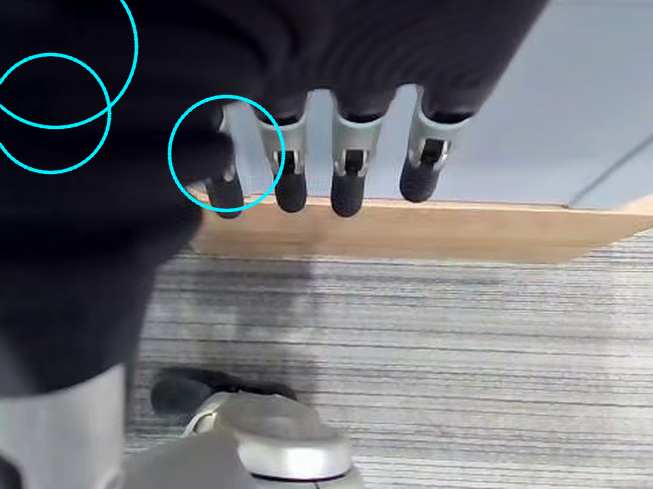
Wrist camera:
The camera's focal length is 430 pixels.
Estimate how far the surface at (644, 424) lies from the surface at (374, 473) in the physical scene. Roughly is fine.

I get 343 mm.

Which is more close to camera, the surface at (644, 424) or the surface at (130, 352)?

It looks like the surface at (130, 352) is nearer.

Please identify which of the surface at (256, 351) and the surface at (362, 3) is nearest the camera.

Going with the surface at (362, 3).

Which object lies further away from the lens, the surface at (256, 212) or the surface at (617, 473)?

The surface at (617, 473) is further away.

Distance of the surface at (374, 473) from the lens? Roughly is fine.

Its depth is about 522 mm.

